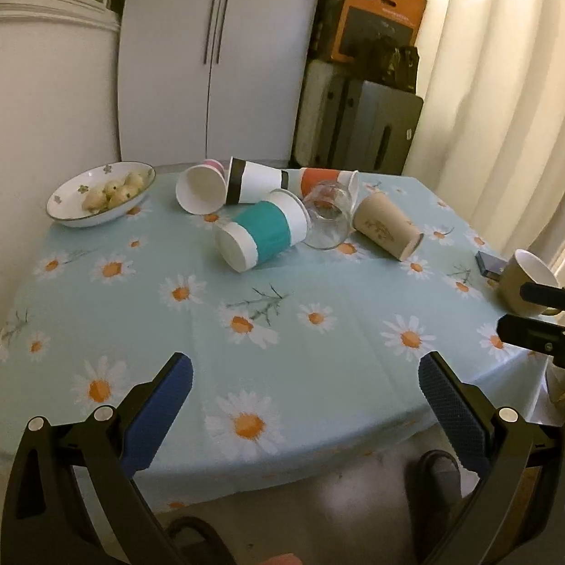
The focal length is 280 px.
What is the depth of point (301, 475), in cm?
31.5
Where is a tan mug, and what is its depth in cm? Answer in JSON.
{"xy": [517, 267], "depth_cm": 31.8}
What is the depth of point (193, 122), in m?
1.258
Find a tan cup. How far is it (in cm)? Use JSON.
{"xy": [378, 217], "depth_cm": 36.5}
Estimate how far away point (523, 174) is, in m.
0.708
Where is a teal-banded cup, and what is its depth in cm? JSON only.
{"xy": [274, 223], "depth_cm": 29.9}
